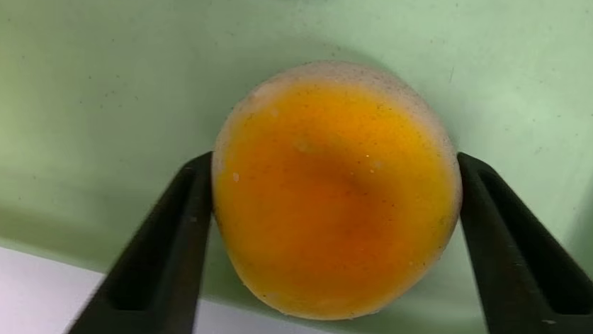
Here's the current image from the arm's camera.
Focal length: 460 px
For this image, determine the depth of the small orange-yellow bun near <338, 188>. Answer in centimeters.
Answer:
10.3 centimeters
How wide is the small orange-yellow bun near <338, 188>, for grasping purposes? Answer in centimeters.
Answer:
6.0 centimeters
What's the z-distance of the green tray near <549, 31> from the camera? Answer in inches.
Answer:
4.9 inches
